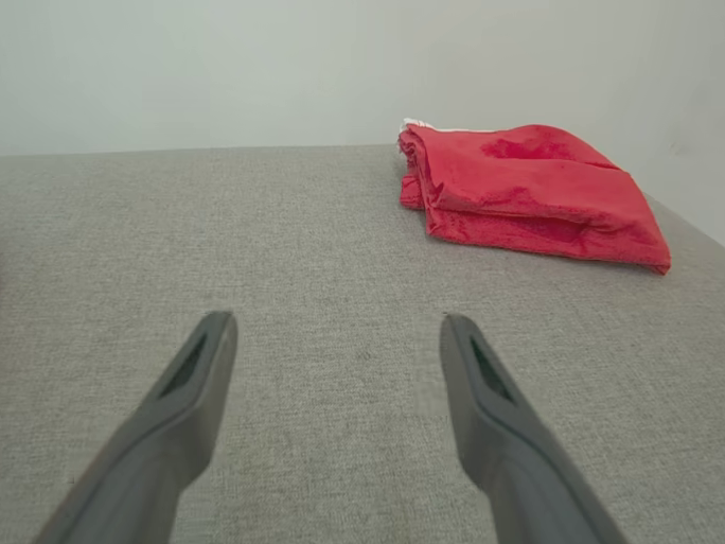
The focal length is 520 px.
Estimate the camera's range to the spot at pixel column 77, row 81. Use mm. about 580 millimetres
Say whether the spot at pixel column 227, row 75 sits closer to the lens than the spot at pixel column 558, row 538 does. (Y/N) N
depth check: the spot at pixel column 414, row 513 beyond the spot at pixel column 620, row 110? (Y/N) N
